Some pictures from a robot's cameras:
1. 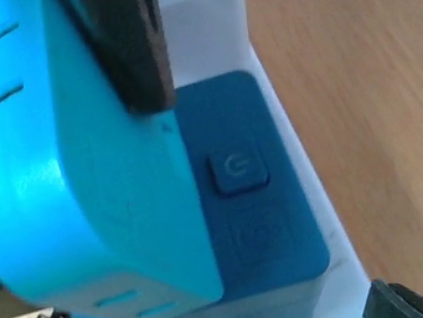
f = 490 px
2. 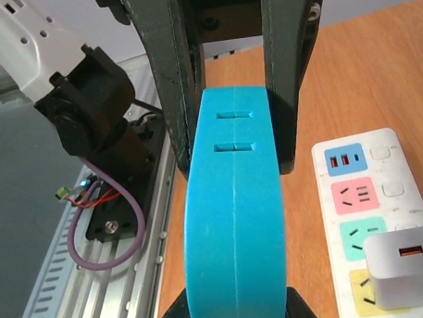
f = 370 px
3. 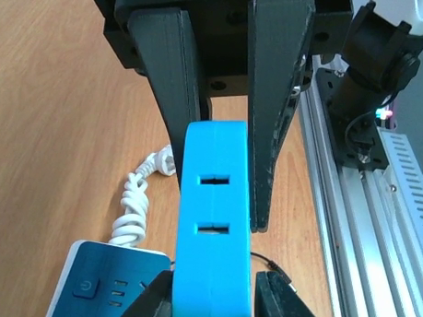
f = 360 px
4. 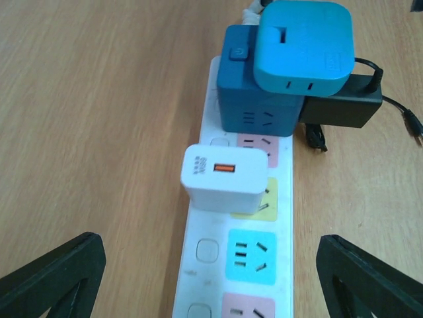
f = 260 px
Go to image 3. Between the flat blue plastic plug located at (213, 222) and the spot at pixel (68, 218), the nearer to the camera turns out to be the flat blue plastic plug located at (213, 222).
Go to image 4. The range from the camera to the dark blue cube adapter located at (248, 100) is 176 millimeters.
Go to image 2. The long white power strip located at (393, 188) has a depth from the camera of 285 millimeters.
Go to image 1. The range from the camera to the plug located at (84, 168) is 62 millimeters.
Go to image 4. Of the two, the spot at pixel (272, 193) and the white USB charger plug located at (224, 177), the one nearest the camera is the white USB charger plug located at (224, 177).
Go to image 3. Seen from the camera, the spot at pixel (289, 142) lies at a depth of 459 millimeters.
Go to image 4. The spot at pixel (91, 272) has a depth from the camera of 85 millimeters.
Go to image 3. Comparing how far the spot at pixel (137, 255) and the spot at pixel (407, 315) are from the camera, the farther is the spot at pixel (407, 315).
